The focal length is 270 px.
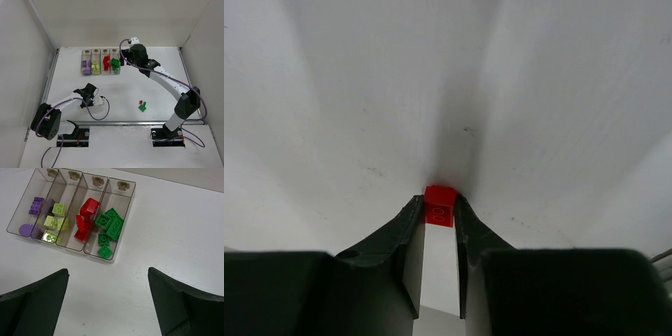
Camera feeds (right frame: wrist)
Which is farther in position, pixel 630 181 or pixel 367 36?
pixel 630 181

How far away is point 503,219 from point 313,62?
0.388 ft

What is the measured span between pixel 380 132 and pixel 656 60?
10.0 cm

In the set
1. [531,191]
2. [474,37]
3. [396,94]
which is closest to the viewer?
[474,37]

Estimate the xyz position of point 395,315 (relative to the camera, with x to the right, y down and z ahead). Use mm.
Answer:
(-13, 35, 67)

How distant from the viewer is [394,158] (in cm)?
13.5

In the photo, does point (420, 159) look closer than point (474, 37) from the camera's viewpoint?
No

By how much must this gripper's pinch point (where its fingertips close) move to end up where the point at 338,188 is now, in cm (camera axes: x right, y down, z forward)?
(-6.5, -0.6, 2.3)

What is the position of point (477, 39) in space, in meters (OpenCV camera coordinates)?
(0.008, -0.039, 0.081)

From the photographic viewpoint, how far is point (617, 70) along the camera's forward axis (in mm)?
78

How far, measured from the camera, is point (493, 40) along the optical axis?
80mm

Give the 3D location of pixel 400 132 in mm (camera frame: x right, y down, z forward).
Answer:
(-22, -17, 119)

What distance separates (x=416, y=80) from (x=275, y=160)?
0.386 feet

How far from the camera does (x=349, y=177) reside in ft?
0.524

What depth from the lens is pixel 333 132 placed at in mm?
130

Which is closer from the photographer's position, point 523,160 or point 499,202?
point 523,160

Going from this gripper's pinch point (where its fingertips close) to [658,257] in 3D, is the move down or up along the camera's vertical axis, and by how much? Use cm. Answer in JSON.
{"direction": "down", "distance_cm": 3.0}

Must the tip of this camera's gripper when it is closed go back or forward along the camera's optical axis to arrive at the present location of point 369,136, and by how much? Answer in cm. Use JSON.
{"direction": "back", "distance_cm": 2.3}

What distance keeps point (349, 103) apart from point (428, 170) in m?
0.048

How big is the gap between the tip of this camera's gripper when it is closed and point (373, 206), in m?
0.054

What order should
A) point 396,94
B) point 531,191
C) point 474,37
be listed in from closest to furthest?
1. point 474,37
2. point 396,94
3. point 531,191

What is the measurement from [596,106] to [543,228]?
0.083 meters

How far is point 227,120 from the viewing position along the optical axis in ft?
0.473

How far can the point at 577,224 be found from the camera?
14.1 centimetres

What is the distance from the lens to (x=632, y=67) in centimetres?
7.7

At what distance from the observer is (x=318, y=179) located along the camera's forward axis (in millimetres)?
170
